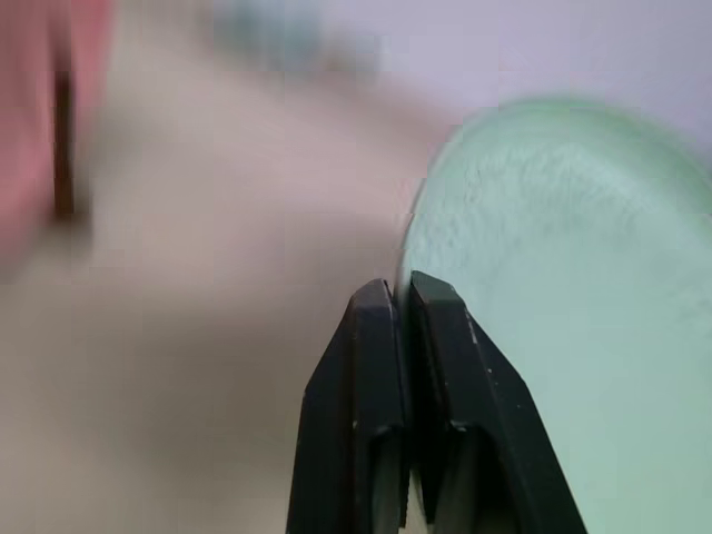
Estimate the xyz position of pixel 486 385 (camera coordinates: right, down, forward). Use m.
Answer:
(0.020, 0.018, 0.065)

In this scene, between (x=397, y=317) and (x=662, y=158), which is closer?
(x=397, y=317)

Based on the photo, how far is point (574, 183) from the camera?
16.0cm

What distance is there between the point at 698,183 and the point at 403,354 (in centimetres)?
18.2

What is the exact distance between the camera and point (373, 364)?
0.216 ft

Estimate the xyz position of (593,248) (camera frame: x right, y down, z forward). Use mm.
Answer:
(88, -6, 158)

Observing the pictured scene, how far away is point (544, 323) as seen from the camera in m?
0.135

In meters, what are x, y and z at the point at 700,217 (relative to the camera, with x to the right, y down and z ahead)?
(0.146, -0.020, 0.181)

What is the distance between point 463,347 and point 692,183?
6.81 inches

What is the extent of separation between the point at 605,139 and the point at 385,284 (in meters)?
0.132

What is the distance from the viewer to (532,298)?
136 millimetres

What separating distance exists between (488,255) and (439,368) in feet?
0.242

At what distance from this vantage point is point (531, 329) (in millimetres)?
131

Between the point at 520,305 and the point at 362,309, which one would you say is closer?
the point at 362,309

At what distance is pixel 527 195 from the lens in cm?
14.7

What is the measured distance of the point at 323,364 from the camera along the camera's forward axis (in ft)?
0.226

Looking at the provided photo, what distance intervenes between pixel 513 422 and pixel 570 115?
0.137 m

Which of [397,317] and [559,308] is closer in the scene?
[397,317]

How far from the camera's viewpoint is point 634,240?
0.558 ft

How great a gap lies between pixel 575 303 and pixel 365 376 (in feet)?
0.356

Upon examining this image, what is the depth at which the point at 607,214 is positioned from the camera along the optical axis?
166 millimetres
